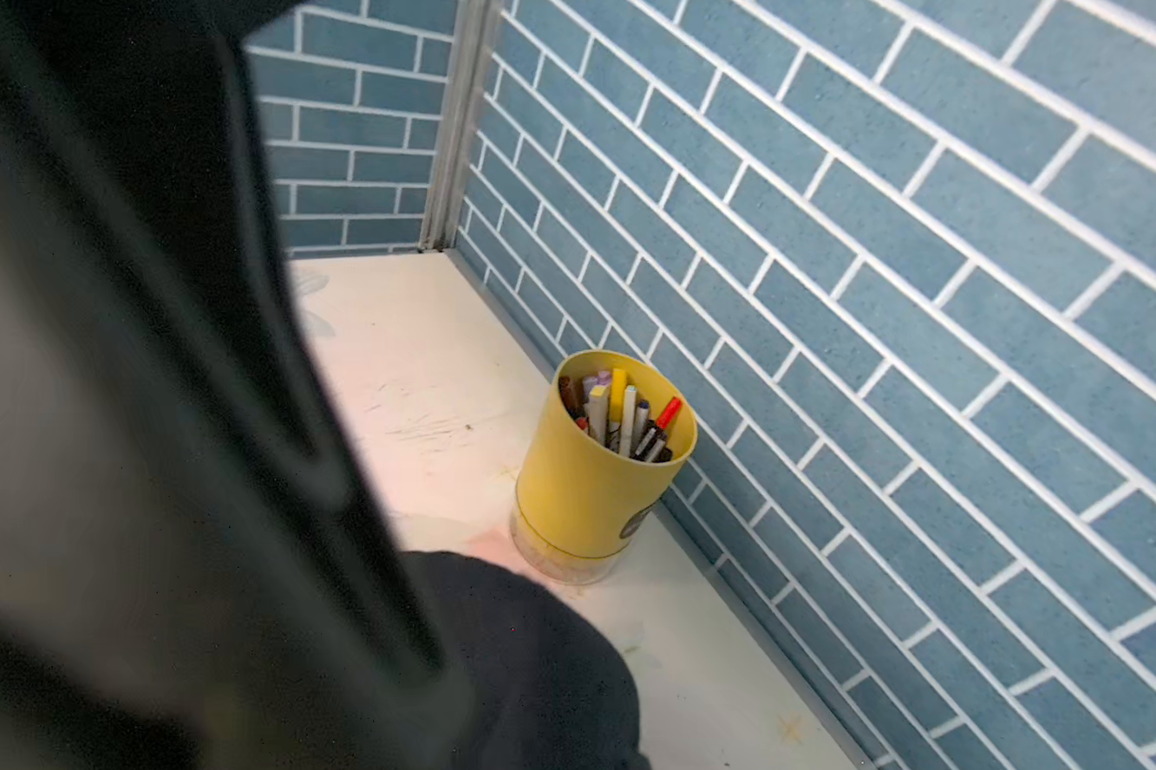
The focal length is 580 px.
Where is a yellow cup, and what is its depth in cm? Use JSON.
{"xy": [590, 493], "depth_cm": 43.0}
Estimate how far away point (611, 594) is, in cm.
52.5
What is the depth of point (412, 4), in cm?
61.8
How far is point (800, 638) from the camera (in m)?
0.560
